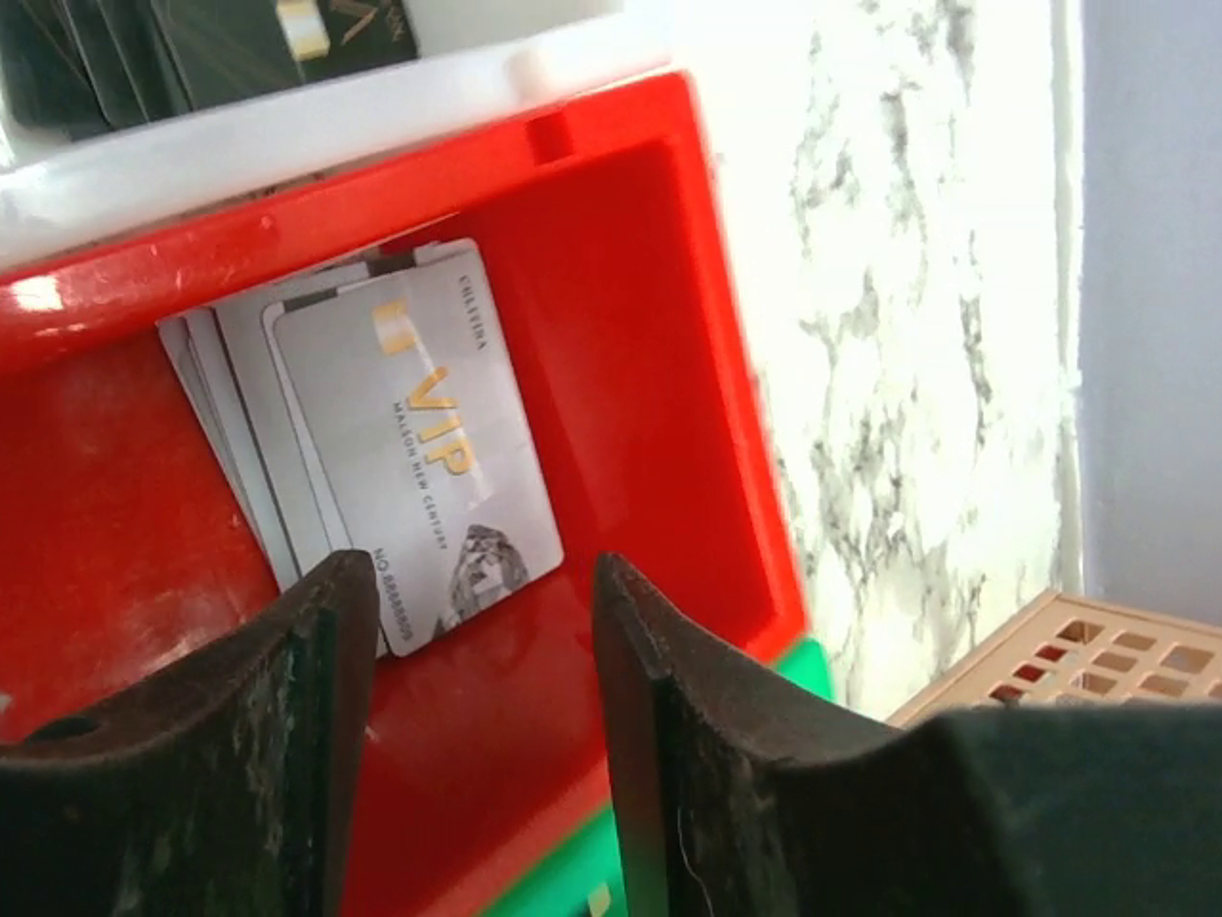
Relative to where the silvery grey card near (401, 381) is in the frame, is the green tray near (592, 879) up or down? down
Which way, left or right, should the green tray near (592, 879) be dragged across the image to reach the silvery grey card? left
